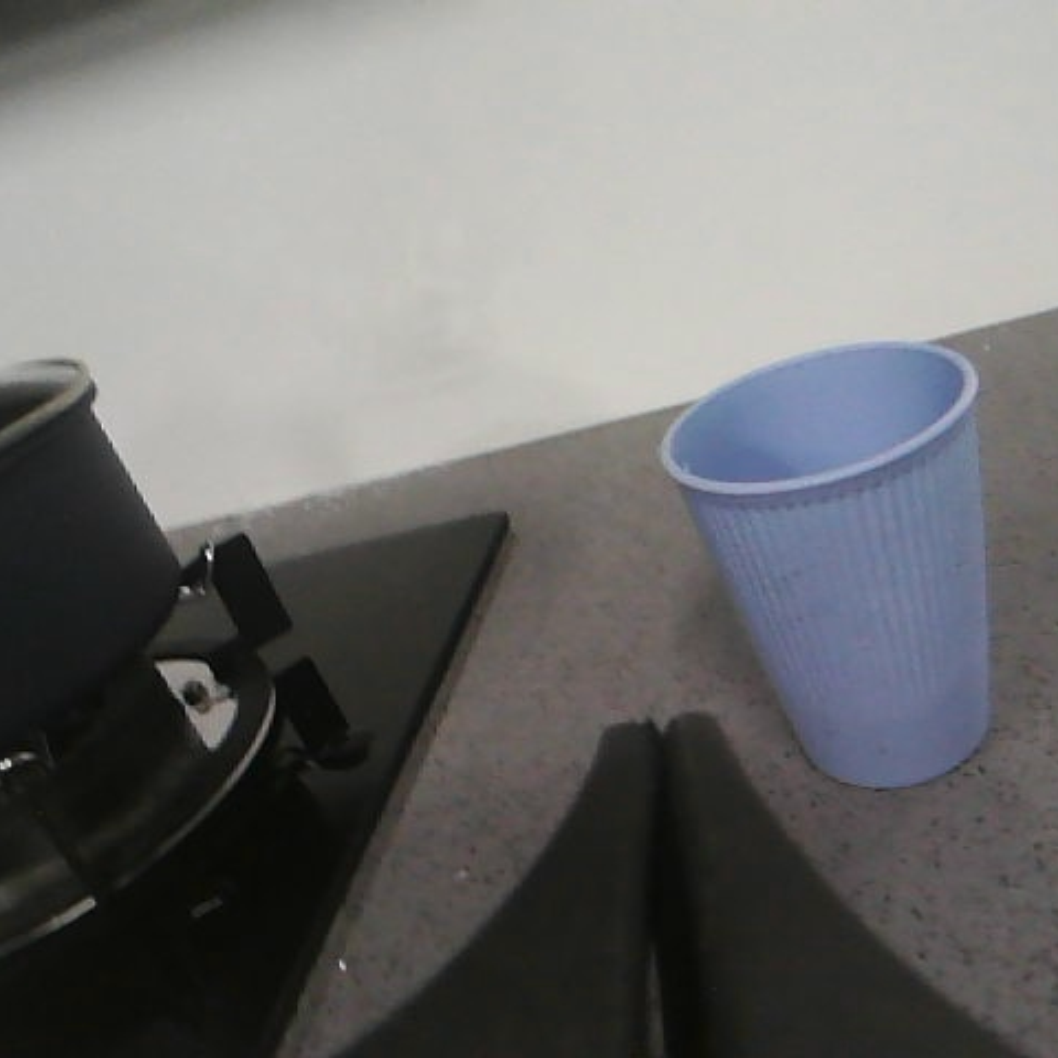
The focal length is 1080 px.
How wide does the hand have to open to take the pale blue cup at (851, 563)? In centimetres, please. 6.7 centimetres
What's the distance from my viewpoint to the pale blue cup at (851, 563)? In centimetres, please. 25.2 centimetres
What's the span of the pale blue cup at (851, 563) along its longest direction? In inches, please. 4.7 inches
